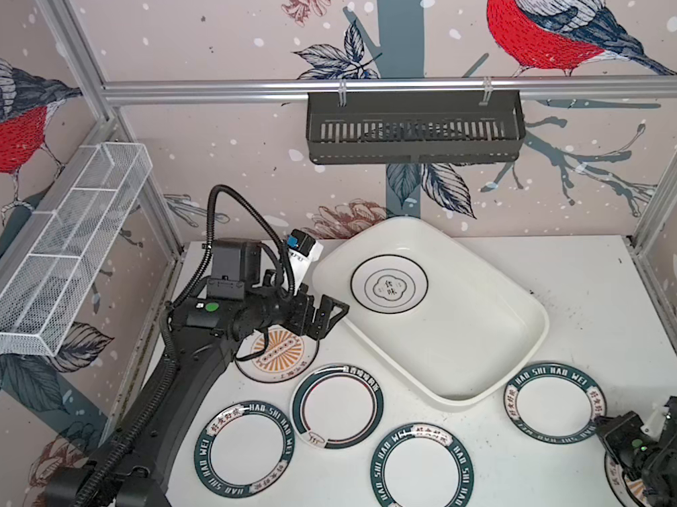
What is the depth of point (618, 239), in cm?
124.0
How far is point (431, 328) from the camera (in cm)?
108.1
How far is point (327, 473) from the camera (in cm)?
87.5
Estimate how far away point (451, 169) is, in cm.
112.7
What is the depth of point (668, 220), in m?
1.175
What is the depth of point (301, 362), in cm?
101.1
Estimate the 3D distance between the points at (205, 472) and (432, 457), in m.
0.405
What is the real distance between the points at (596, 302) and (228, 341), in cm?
86.3
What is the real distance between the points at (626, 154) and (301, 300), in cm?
81.8
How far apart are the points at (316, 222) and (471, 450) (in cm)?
66.1
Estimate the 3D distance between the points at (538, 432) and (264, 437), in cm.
49.9
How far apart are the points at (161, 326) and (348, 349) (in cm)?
51.7
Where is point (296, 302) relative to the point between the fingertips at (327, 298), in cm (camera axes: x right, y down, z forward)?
-3.4, 0.3, -9.9
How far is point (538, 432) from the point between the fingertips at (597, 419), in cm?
10.6
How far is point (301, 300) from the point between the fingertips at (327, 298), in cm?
10.8
